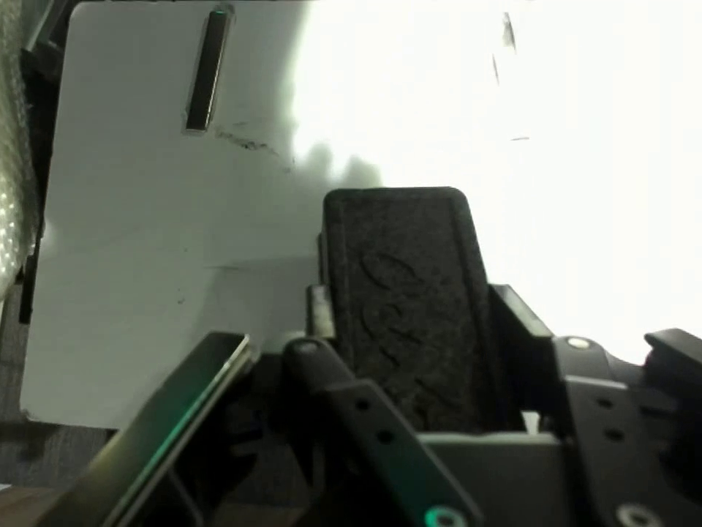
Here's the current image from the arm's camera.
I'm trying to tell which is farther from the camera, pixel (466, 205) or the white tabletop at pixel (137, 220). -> white tabletop at pixel (137, 220)
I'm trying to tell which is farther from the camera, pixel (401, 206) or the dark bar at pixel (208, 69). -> dark bar at pixel (208, 69)
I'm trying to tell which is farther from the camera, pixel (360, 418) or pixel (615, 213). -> pixel (615, 213)
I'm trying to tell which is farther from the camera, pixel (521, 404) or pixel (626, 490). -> pixel (521, 404)
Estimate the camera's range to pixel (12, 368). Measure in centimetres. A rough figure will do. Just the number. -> 125
